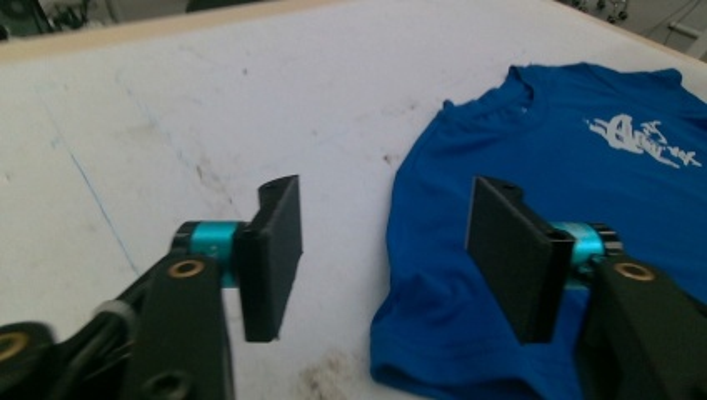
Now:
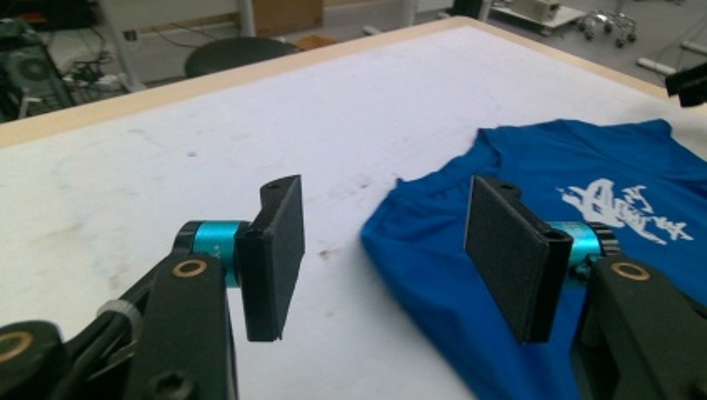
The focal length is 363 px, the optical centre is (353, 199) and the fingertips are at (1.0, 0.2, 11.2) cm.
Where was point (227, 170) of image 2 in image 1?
[282, 87]
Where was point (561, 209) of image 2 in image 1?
[588, 137]
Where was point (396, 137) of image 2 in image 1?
[435, 69]
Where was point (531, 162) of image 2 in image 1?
[560, 97]
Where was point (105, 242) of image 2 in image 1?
[182, 138]
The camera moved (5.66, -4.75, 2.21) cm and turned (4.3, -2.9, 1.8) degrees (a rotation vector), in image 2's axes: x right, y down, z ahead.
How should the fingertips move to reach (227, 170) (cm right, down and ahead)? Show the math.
In image 1: (282, 87)
Lens distortion: small
With the camera's turn undone = (282, 87) rotated by (-4.3, 2.9, -1.8) degrees = (299, 119)
Disparity in x = 299 - 227 = 72 px
Pixels from centre = 299 - 353 = -54 px
Depth = (focal length * move right - pixels from centre * move ahead) / disparity = (363 * 5.66 - (-54) * 2.21) / 72 = (2054.58 - (-119.34)) / 72 = 2173.92 / 72 = 30.2 cm
Right of the camera = (x - centre x) * depth / focal length = (227 - 353) * 30.2 / 363 = -10.5 cm
Down from the camera = (y - centre y) * depth / focal length = (170 - 199) * 30.2 / 363 = -2.4 cm
From the fingertips = (right, down, depth) - fingertips = (-10.5, -2.4, 30.2) - (1.0, 0.2, 11.2) = (-11.5, -2.6, 19.0) cm
Would closing now pinch that exact spot? no
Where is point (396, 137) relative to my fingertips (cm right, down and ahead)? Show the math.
In image 1: (435, 69)
Lens distortion: small
With the camera's turn undone = (435, 69) rotated by (-4.3, 2.9, -1.8) degrees = (449, 95)
Disparity in x = 449 - 396 = 53 px
Pixels from centre = 449 - 353 = 96 px
Depth = (focal length * move right - pixels from centre * move ahead) / disparity = (363 * 5.66 - 96 * 2.21) / 53 = (2054.58 - 212.16) / 53 = 1842.42 / 53 = 34.8 cm
Right of the camera = (x - centre x) * depth / focal length = (396 - 353) * 34.8 / 363 = 4.1 cm
Down from the camera = (y - centre y) * depth / focal length = (137 - 199) * 34.8 / 363 = -5.9 cm
From the fingertips = (right, down, depth) - fingertips = (4.1, -5.9, 34.8) - (1.0, 0.2, 11.2) = (3.1, -6.1, 23.6) cm
Would closing now pinch that exact spot? no
